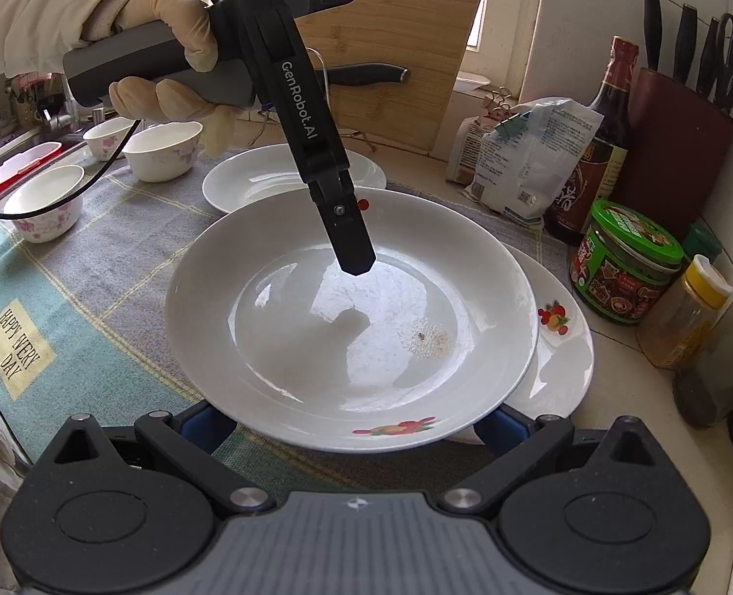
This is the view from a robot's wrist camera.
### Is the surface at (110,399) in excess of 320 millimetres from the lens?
nope

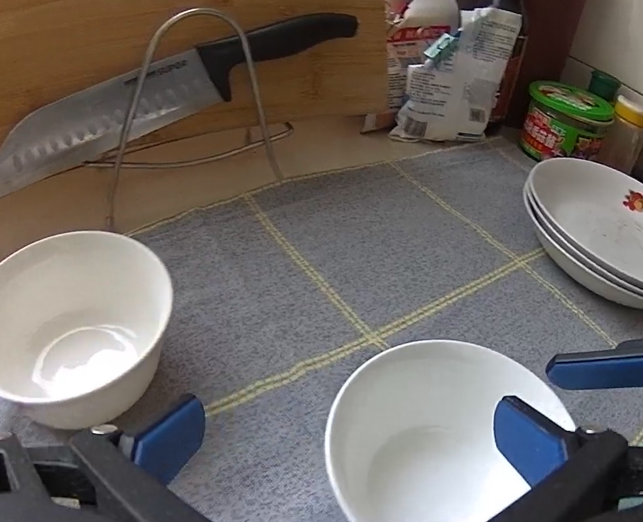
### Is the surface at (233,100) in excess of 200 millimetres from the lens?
yep

